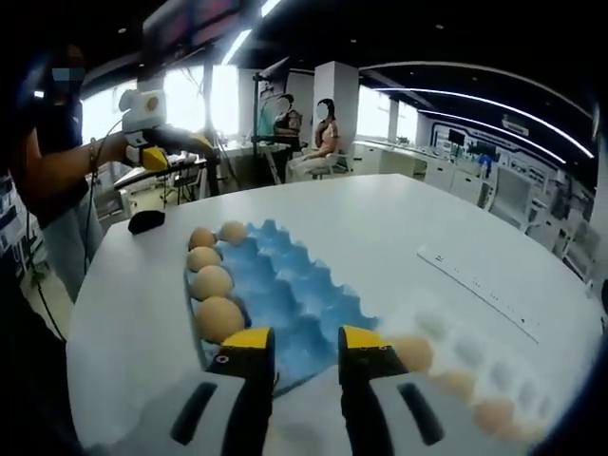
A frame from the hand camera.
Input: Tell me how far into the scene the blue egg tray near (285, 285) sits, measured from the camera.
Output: Approximately 18.7cm
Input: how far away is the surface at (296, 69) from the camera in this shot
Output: Approximately 365.4cm
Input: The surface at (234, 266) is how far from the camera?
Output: Approximately 20.3cm
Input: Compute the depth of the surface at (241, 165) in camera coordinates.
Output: Approximately 196.9cm
